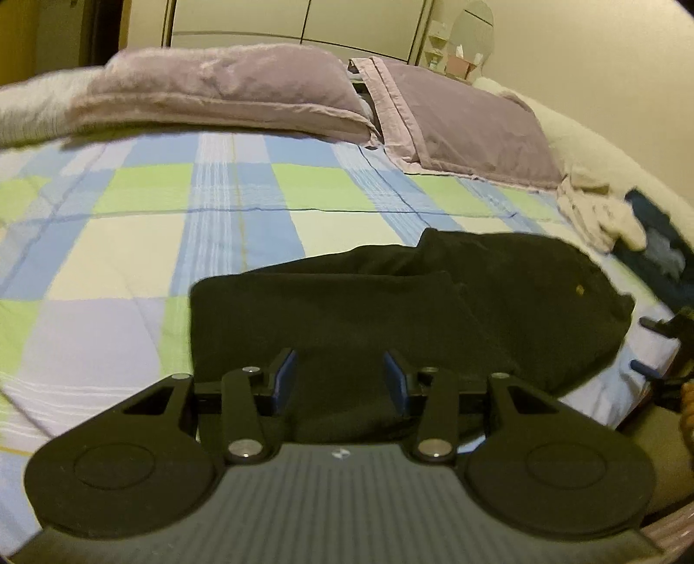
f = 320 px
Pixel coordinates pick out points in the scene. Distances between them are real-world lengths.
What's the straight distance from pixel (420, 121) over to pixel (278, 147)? 0.372 metres.
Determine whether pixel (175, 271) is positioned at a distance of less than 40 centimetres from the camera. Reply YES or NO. YES.
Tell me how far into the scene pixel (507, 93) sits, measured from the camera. 1.080 metres.
